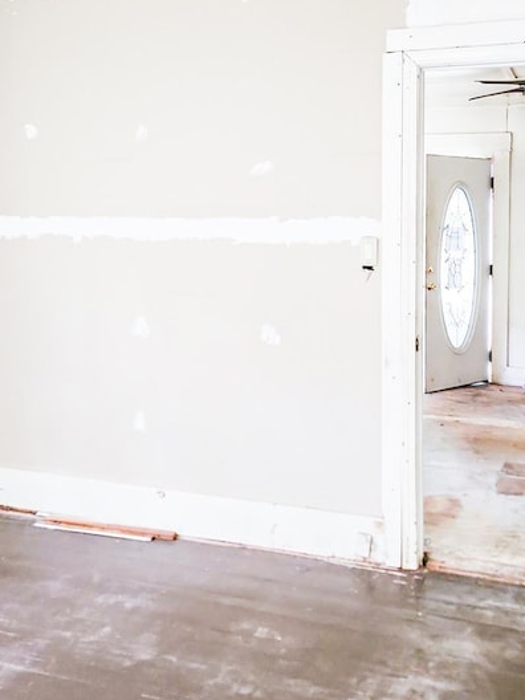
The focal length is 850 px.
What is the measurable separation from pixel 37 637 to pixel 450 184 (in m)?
5.58

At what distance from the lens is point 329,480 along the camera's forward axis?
3.54 m

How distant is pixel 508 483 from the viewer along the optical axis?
464cm

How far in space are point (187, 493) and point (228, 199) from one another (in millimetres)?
1320

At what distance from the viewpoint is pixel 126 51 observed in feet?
12.6

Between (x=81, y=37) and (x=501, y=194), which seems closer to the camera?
(x=81, y=37)

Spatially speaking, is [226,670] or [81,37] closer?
[226,670]

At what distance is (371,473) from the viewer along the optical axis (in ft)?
11.3

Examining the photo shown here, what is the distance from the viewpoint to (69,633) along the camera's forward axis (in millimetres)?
2936

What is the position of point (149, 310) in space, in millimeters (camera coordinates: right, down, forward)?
(-508, -174, 3873)

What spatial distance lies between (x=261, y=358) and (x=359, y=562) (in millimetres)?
954

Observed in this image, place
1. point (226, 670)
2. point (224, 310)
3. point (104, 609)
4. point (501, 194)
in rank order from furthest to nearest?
point (501, 194) → point (224, 310) → point (104, 609) → point (226, 670)

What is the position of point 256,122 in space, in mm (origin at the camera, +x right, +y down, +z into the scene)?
(-22, -942, 3574)

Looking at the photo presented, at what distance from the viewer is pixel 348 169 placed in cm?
341

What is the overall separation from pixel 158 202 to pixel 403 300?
1207mm

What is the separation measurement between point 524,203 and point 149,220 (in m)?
4.80

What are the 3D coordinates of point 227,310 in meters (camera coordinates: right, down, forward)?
(-0.15, -0.17, 3.70)

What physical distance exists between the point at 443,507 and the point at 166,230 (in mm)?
1932

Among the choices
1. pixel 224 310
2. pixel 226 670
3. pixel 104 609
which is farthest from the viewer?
pixel 224 310

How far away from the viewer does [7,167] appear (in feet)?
13.6

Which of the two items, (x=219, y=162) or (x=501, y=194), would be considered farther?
(x=501, y=194)

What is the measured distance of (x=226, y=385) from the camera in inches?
147

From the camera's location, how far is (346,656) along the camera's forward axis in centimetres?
270
